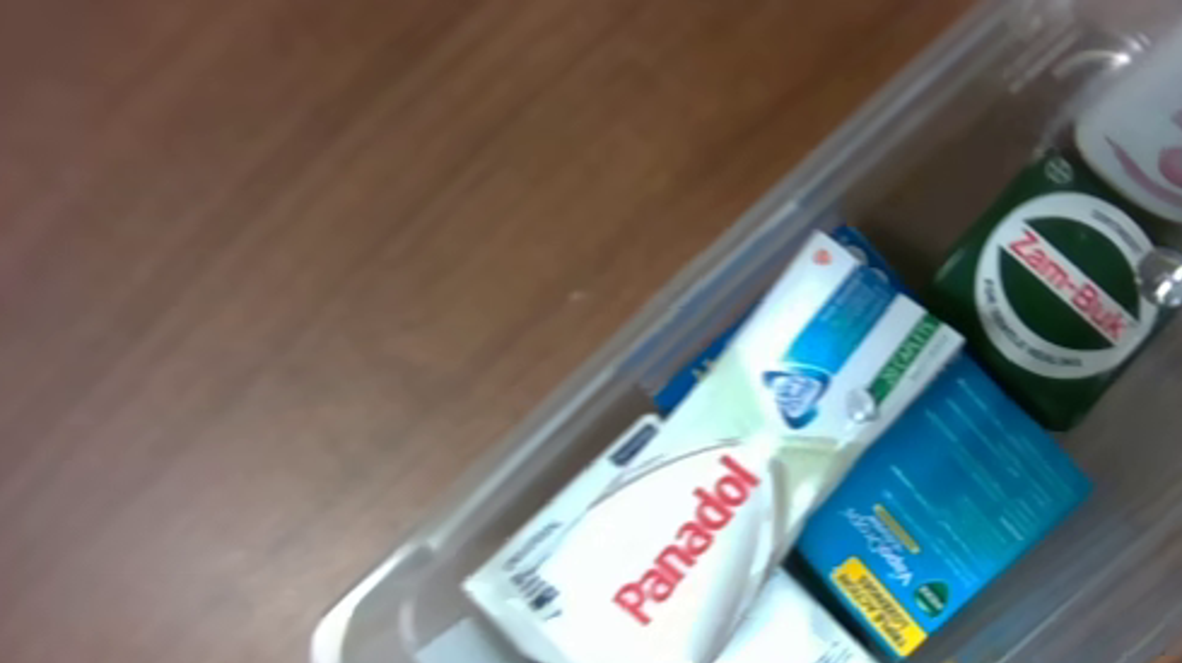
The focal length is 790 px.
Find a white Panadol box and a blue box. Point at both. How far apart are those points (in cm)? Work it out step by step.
White Panadol box: pixel (681, 567), depth ~ 19.6 cm
Blue box: pixel (944, 521), depth ~ 23.1 cm
Difference in the image plane ~ 7.7 cm
Depth difference = 23.1 - 19.6 = 3.5 cm
Distance = sqrt(difference in the image plane**2 + depth difference**2) = sqrt(7.7**2 + 3.5**2) = 8.5 cm
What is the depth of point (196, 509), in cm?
28.7
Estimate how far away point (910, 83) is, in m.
0.266
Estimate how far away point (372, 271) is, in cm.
28.1
